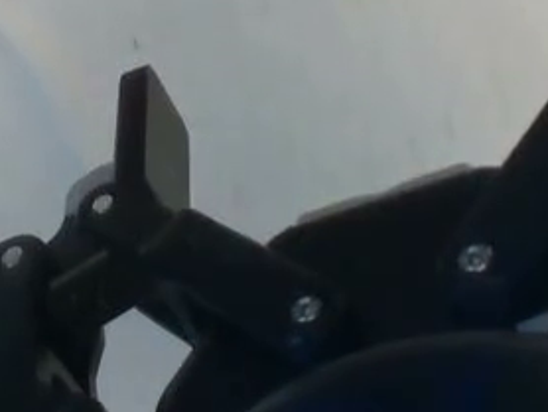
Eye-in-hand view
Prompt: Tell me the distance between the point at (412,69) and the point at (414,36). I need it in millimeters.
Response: 15

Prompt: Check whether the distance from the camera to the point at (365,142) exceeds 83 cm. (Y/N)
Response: N

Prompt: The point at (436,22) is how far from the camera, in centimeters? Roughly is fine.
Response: 48

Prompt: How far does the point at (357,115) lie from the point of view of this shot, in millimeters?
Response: 506

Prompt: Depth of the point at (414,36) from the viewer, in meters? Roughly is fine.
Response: 0.48

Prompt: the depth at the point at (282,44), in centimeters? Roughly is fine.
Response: 49

